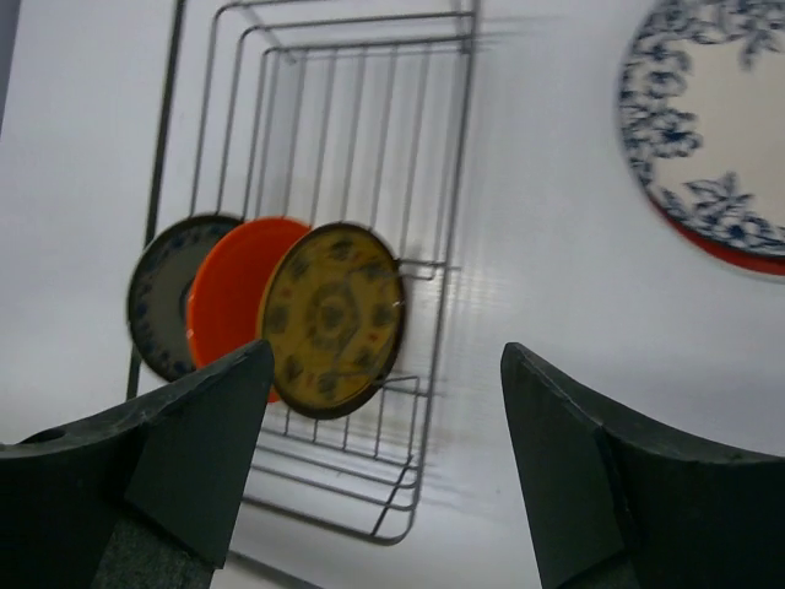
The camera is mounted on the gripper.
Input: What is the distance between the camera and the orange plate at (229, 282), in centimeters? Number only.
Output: 35.1
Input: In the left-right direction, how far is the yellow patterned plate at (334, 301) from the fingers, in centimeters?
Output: 4.8 to the left
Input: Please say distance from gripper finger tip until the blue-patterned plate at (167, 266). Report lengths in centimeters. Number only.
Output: 29.5
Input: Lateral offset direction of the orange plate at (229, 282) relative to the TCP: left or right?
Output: left
